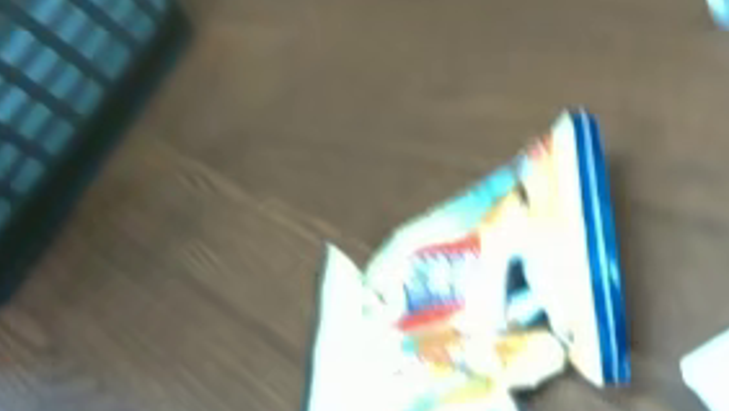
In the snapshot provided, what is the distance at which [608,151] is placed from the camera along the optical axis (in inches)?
18.22

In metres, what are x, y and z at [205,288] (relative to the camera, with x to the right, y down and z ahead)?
(-0.103, 0.054, 0.587)

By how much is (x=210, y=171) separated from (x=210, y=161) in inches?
0.42

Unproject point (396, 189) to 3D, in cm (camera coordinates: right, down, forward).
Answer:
(2.2, -1.0, 53.7)

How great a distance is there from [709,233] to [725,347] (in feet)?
0.214

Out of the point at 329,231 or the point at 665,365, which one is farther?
the point at 329,231

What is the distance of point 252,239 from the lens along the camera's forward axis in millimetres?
586

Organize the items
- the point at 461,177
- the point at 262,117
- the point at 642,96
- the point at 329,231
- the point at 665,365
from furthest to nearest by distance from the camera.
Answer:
1. the point at 262,117
2. the point at 329,231
3. the point at 461,177
4. the point at 642,96
5. the point at 665,365

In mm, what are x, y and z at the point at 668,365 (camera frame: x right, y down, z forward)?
(146, 77, 389)

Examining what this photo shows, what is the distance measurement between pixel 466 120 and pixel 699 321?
0.670 ft

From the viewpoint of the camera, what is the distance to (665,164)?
43.9cm

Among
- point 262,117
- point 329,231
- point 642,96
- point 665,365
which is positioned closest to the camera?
point 665,365

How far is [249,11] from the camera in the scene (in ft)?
2.367

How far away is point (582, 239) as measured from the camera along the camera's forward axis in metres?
0.388

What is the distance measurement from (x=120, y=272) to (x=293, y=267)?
6.22 inches

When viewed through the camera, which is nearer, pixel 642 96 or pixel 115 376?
pixel 642 96

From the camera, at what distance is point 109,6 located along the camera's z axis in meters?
0.669

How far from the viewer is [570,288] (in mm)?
382

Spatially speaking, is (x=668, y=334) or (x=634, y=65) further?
(x=634, y=65)

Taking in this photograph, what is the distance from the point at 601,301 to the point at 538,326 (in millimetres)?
34

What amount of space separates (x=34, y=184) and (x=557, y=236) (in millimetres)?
444

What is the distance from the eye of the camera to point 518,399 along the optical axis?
41.2 cm

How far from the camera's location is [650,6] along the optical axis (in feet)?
1.623
